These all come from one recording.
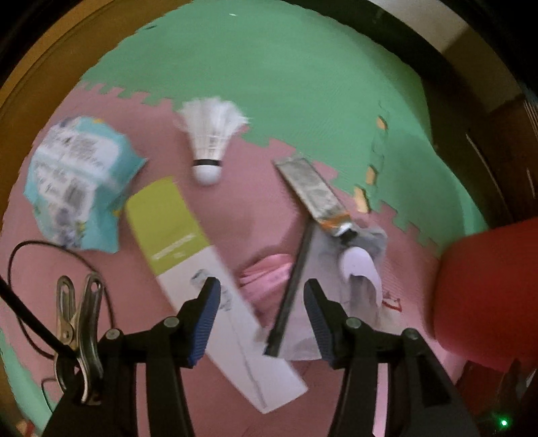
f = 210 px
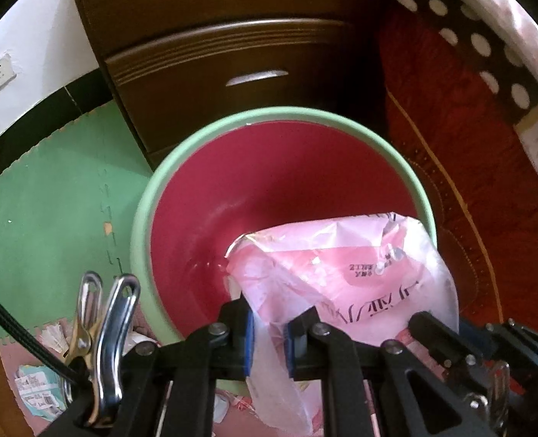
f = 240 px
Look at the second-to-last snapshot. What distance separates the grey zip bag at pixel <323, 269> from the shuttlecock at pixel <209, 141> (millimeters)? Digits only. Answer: 157
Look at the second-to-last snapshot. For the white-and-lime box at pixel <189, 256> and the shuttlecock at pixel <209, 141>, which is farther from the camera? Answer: shuttlecock
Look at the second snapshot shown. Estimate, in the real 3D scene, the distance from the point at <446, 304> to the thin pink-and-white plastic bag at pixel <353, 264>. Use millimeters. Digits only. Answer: 70
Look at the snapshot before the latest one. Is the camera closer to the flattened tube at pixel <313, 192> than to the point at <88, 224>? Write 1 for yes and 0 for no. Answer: 0
